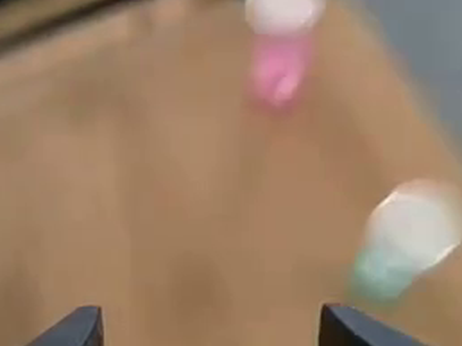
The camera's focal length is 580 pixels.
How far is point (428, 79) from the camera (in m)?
1.397
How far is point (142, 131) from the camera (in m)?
0.288
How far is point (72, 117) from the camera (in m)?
0.294
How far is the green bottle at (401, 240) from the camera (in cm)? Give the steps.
True size ≈ 2.6 cm
Endpoints: (374, 209), (427, 269)
Apparent size = √((427 − 374)² + (269 − 209)²) = 80 px
Depth = focal length × true size / apparent size = 580 × 2.6 / 80 = 18.9 cm
